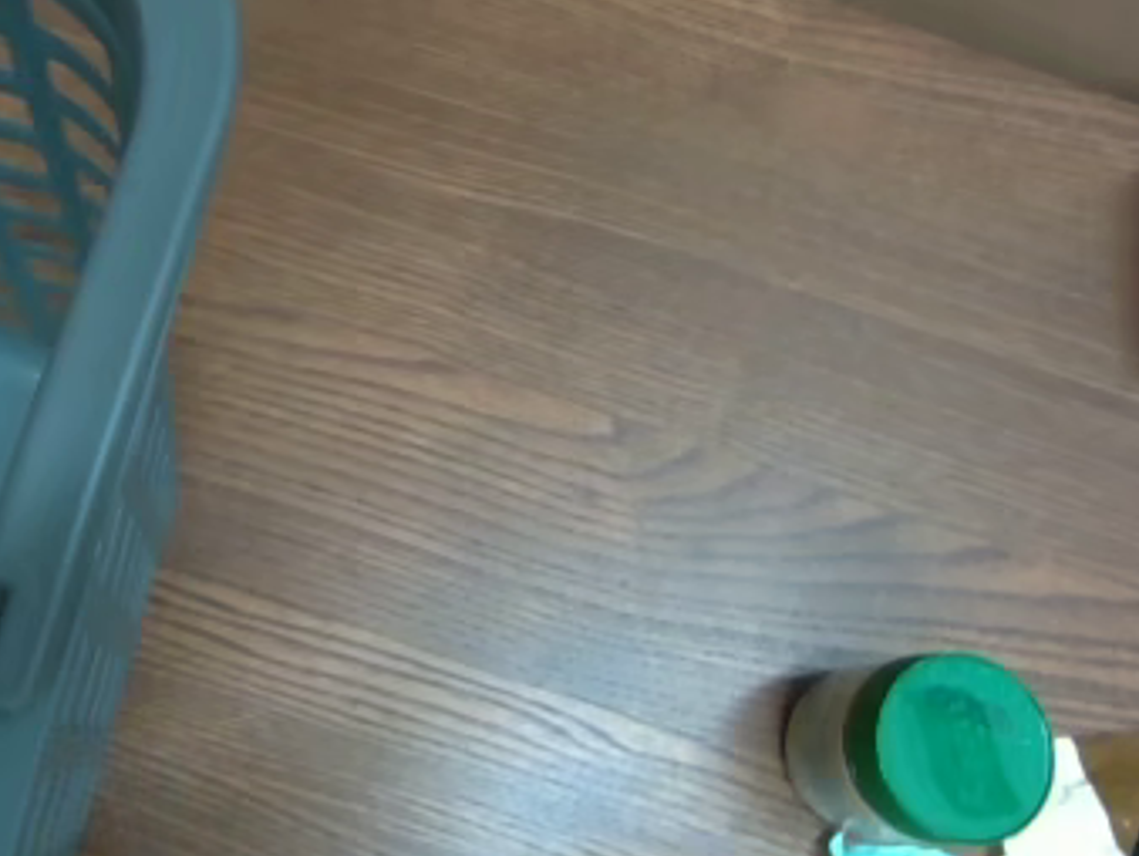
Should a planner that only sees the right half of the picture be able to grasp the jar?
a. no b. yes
b

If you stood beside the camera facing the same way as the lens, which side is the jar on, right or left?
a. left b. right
b

